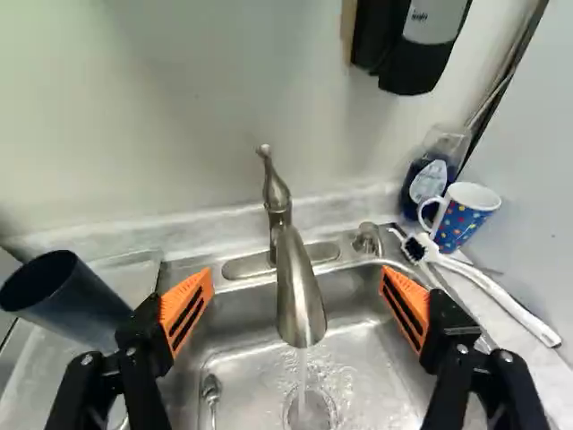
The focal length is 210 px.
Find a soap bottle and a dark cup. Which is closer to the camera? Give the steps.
Soap bottle: pixel (434, 169), depth ≈ 43.6 cm
Dark cup: pixel (70, 308), depth ≈ 25.7 cm
Depths: 25.7 < 43.6
Answer: dark cup
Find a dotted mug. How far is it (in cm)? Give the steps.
Pixel: (466, 219)
Edge pixels: (446, 192), (475, 231)
Size in the image = sqrt((475 - 446)^2 + (231 - 192)^2) = 49 px
Real size ≈ 9.6 cm
Distance = focal length * real size / size in the image = 210 * 9.6 / 49 = 41.1 cm
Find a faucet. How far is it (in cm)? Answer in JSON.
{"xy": [301, 318], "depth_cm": 19.9}
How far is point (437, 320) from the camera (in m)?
0.11
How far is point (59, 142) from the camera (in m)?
0.33
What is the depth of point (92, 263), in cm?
45.2
